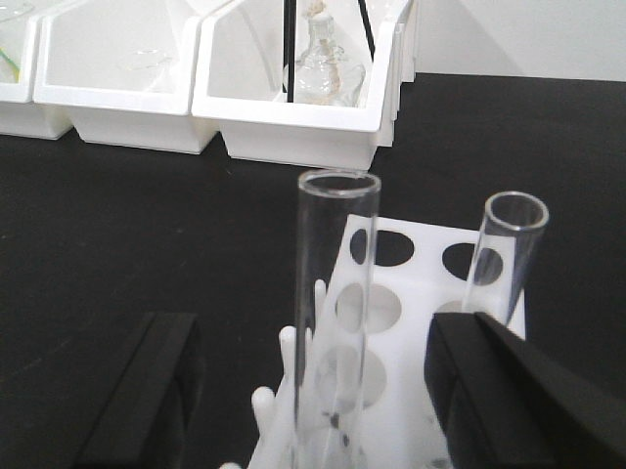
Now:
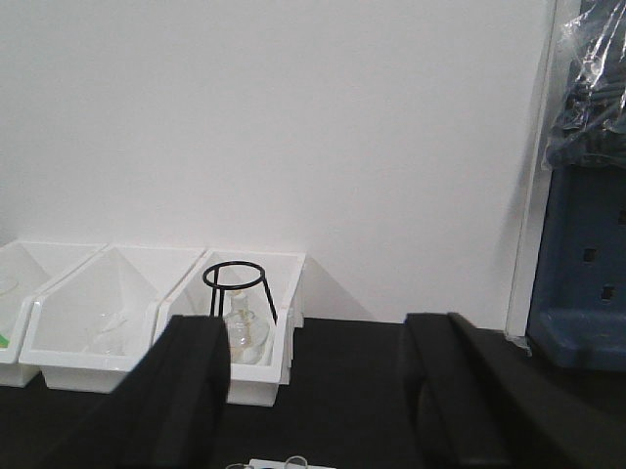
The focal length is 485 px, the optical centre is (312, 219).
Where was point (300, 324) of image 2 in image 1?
[410, 78]
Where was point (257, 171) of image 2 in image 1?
out of view
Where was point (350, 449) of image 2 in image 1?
hidden
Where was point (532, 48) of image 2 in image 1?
out of view
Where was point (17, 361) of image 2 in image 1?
[31, 99]
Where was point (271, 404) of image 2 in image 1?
[365, 167]
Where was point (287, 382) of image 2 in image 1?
[389, 143]
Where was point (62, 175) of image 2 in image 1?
out of view
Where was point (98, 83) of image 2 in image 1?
out of view
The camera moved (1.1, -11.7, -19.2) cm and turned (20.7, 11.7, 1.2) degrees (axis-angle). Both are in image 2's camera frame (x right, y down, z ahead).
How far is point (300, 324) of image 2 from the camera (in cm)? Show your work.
Match in image 1: (410, 78)
Lens distortion: small
With the camera's turn undone = (410, 78) rotated by (-20.7, -11.7, -1.2) degrees = (306, 258)
Shift in y = 258 - 324 = -66 px
Pixels from centre = 258 - 219 = 39 px
Depth = (focal length · move down - pixels from centre · move ahead) / shift = (485 · (-11.7) - 39 · (-19.2)) / (-66) = (-5674.5 - (-748.8)) / (-66) = -4925.7 / (-66) = 74.6 cm
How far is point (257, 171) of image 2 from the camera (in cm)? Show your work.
Match in image 1: out of view, so can't triangulate
Depth ≈ 72.4 cm
